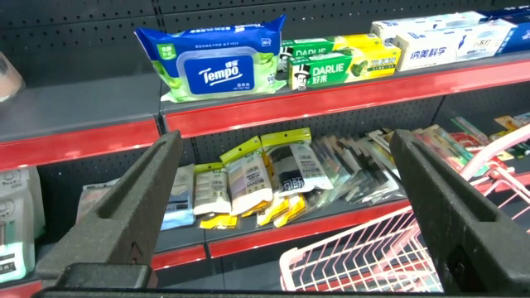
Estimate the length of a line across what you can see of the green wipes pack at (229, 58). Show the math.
Real size ~ 17.8 cm
Edge pixels: (153, 65), (277, 54)
Size in pixels = sqrt((277 - 153)**2 + (65 - 54)**2) = 124 px
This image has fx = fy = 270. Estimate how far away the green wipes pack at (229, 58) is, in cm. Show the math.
Distance = focal length * real size / size in pixels = 270 * 17.8 / 124 = 38.8 cm
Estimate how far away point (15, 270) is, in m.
0.627
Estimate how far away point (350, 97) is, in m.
0.476
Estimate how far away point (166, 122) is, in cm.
41.3
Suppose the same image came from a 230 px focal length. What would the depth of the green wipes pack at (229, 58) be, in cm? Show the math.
Distance = focal length * real size / size in pixels = 230 * 17.8 / 124 = 33.0 cm
